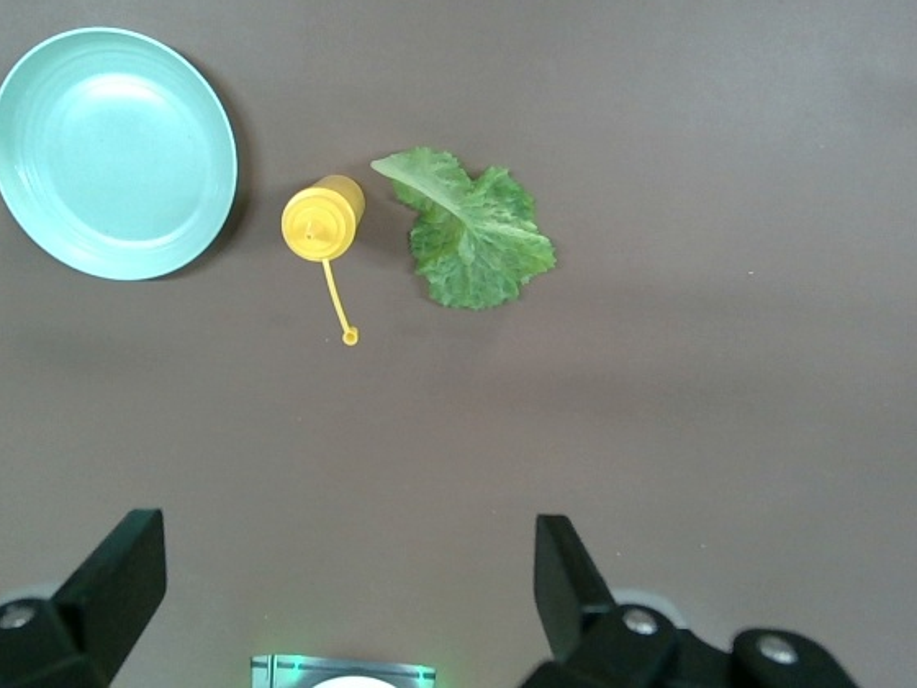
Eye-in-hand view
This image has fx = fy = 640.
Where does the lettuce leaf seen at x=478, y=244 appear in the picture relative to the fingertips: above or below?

Above

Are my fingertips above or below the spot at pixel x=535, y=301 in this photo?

Below

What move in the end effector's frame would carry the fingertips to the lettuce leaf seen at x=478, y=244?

Right by 83 mm, then up by 61 mm, then forward by 377 mm

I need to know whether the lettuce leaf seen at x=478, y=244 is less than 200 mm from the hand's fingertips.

No

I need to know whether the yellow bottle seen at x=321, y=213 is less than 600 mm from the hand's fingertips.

Yes

